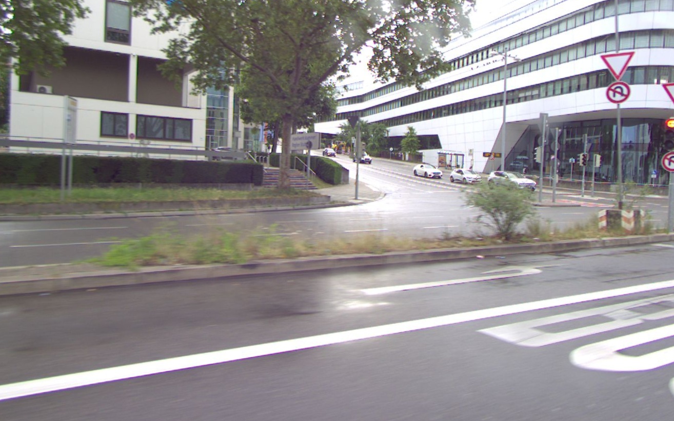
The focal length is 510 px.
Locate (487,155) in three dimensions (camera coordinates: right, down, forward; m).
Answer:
(19.17, -6.85, 65.54)

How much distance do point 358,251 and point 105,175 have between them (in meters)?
19.1

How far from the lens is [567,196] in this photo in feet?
119

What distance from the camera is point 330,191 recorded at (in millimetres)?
31257

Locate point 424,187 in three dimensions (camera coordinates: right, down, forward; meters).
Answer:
(7.19, -1.83, 42.08)

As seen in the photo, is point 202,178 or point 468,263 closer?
point 468,263

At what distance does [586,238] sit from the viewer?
12.4 metres

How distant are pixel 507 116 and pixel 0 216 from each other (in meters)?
68.4

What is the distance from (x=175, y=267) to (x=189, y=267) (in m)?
0.20

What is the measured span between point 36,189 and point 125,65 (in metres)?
19.6

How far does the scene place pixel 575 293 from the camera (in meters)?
7.07

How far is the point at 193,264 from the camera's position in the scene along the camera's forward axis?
23.8ft

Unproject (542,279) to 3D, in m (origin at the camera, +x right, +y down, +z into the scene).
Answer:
(3.08, 0.99, 7.88)

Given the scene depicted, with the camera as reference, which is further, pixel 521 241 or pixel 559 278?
pixel 521 241

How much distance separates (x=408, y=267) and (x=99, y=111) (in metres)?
30.2

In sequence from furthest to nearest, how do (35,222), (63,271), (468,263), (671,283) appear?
(35,222)
(468,263)
(671,283)
(63,271)

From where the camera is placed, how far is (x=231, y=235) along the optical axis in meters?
8.29

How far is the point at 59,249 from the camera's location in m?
9.33

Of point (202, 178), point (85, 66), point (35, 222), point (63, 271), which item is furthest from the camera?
point (85, 66)

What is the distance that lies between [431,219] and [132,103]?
81.3 ft

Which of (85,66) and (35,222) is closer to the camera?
(35,222)

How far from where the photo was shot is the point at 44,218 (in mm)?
15545

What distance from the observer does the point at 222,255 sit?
764cm
